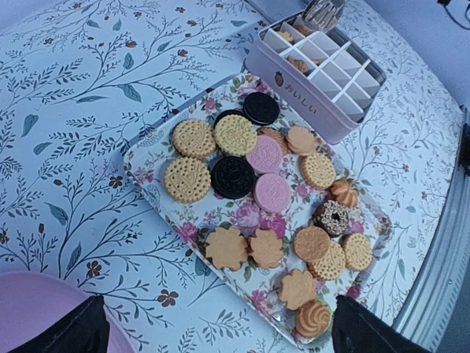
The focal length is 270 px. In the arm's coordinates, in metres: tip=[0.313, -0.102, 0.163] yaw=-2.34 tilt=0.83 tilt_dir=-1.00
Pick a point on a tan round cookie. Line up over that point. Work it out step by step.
Tan round cookie: pixel (186, 181)
Where the gripper would land: (178, 290)
Offset right in the picture ≈ 0.004 m
Offset up in the picture ≈ 0.107 m
Picture right, in the arm's axes = (cos(yaw), sin(yaw)) = (cos(-2.34), sin(-2.34)) = (-0.696, -0.718)
Picture up, in the arm's axes = (-sin(yaw), cos(yaw)) = (0.718, -0.696)
Move = offset right × picture right + offset up × picture up = 0.004 × (-0.696, -0.718) + 0.107 × (0.718, -0.696) = (0.074, -0.077) m
Target = tip + move = (0.313, -0.102) + (0.074, -0.077) = (0.387, -0.179) m
Distance to move = √(0.074² + (-0.077)²) = 0.107 m
Lined up before moving (within 0.02 m)? 0.107 ≥ 0.02, so no
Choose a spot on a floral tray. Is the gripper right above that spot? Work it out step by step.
Floral tray: pixel (257, 284)
Where the gripper would land: (178, 290)
Offset right in the picture ≈ 0.079 m
Offset up in the picture ≈ 0.007 m
Picture right, in the arm's axes = (cos(yaw), sin(yaw)) = (cos(-2.34), sin(-2.34)) = (-0.696, -0.718)
Picture up, in the arm's axes = (-sin(yaw), cos(yaw)) = (0.718, -0.696)
Move = offset right × picture right + offset up × picture up = 0.079 × (-0.696, -0.718) + 0.007 × (0.718, -0.696) = (-0.050, -0.062) m
Target = tip + move = (0.313, -0.102) + (-0.050, -0.062) = (0.263, -0.164) m
Distance to move = √((-0.050)² + (-0.062)²) = 0.080 m
Lined up (within 0.02 m)? 0.080 ≥ 0.02, so no
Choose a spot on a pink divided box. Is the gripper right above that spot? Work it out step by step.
Pink divided box: pixel (334, 95)
Where the gripper would land: (178, 290)
Offset right in the picture ≈ 0.183 m
Offset up in the picture ≈ 0.230 m
Picture right, in the arm's axes = (cos(yaw), sin(yaw)) = (cos(-2.34), sin(-2.34)) = (-0.696, -0.718)
Picture up, in the arm's axes = (-sin(yaw), cos(yaw)) = (0.718, -0.696)
Move = offset right × picture right + offset up × picture up = 0.183 × (-0.696, -0.718) + 0.230 × (0.718, -0.696) = (0.038, -0.291) m
Target = tip + move = (0.313, -0.102) + (0.038, -0.291) = (0.351, -0.393) m
Distance to move = √(0.038² + (-0.291)²) = 0.293 m
Lined up (within 0.02 m)? 0.293 ≥ 0.02, so no
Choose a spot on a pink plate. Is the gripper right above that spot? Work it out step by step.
Pink plate: pixel (15, 306)
Where the gripper would land: (178, 290)
Offset right in the picture ≈ -0.160 m
Offset up in the picture ≈ -0.031 m
Picture right, in the arm's axes = (cos(yaw), sin(yaw)) = (cos(-2.34), sin(-2.34)) = (-0.696, -0.718)
Picture up, in the arm's axes = (-sin(yaw), cos(yaw)) = (0.718, -0.696)
Move = offset right × picture right + offset up × picture up = -0.160 × (-0.696, -0.718) + (-0.031) × (0.718, -0.696) = (0.089, 0.136) m
Target = tip + move = (0.313, -0.102) + (0.089, 0.136) = (0.402, 0.034) m
Distance to move = √(0.089² + 0.136²) = 0.163 m
Lined up (within 0.02 m)? 0.163 ≥ 0.02, so no
